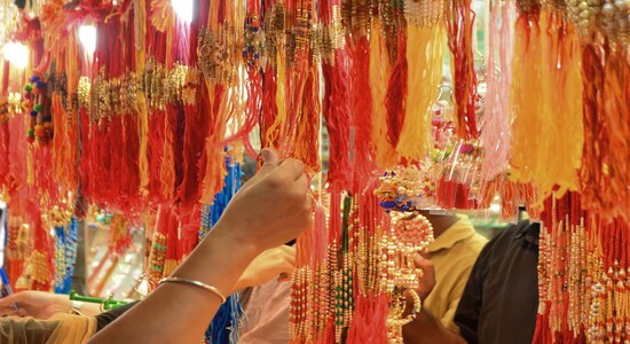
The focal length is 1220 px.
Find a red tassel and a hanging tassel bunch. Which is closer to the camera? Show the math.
Red tassel: pixel (361, 110), depth ~ 130.6 cm
Hanging tassel bunch: pixel (553, 109), depth ~ 113.9 cm
Compare the depths: 113.9 < 130.6
Answer: hanging tassel bunch
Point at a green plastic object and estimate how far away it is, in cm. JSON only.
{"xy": [97, 301], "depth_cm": 178.5}
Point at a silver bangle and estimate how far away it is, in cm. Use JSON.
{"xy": [196, 284], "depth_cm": 112.5}
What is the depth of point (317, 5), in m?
1.35
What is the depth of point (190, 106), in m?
1.52
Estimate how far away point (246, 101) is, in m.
1.45
